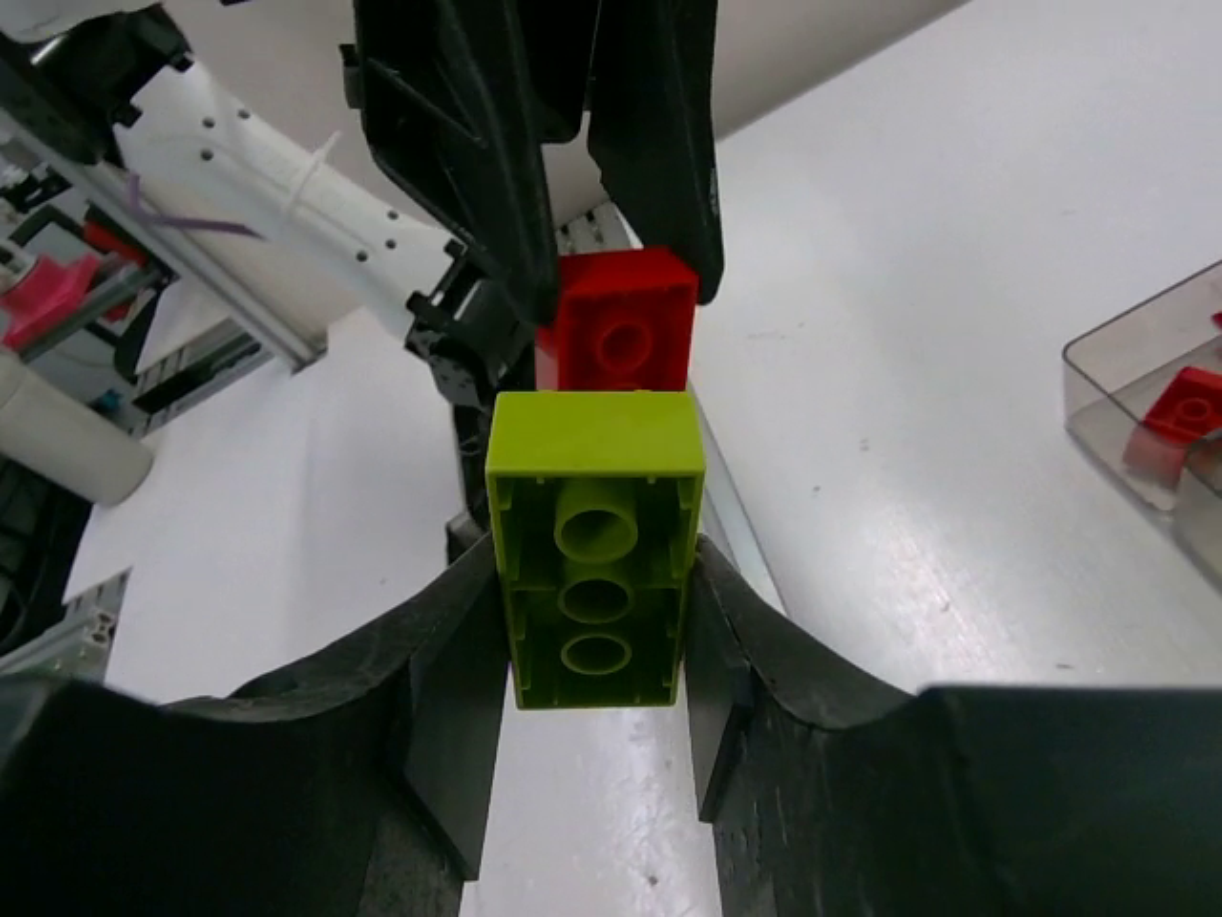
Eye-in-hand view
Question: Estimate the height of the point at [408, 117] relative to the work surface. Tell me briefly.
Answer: It's 32 centimeters up.

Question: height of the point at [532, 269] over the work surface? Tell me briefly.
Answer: It's 31 centimeters up.

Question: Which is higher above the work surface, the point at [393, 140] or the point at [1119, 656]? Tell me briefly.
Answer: It's the point at [393, 140].

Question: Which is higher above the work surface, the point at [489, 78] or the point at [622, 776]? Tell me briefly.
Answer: It's the point at [489, 78].

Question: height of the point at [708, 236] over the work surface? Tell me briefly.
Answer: It's 29 centimeters up.

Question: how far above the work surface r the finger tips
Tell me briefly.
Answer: The drop is 27 centimeters.

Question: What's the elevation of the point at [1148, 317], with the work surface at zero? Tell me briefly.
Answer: It's 4 centimeters up.

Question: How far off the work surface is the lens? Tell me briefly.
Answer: The camera is at 39 centimeters.

